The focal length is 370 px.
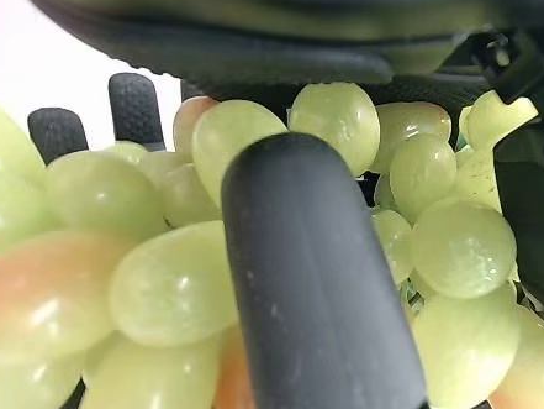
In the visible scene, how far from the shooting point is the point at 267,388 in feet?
0.154

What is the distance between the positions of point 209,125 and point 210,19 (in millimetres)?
29

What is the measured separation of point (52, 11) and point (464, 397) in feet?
0.308

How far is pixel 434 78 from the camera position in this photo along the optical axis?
79 mm

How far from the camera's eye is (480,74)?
0.059 metres

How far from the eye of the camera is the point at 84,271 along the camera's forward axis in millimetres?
72

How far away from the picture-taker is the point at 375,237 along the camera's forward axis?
5.3cm

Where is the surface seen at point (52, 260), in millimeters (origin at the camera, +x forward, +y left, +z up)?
(73, 38, -10)

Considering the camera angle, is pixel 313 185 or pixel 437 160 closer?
pixel 313 185

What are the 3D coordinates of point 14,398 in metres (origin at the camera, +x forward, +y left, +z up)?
(0.078, 0.048, -0.037)

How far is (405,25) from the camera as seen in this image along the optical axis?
48mm

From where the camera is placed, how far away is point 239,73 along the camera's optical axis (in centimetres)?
6.1

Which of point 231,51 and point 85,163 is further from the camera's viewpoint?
point 85,163

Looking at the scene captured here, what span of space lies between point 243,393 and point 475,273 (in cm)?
5.0

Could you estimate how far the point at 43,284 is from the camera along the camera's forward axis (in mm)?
70

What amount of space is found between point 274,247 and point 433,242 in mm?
38

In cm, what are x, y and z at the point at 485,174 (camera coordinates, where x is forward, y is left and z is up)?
(8.3, -5.1, 0.7)

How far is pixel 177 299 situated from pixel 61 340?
2.2cm

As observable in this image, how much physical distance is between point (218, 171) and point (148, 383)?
4.1 centimetres

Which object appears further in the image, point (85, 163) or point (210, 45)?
point (85, 163)

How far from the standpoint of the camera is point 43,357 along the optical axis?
2.84 inches
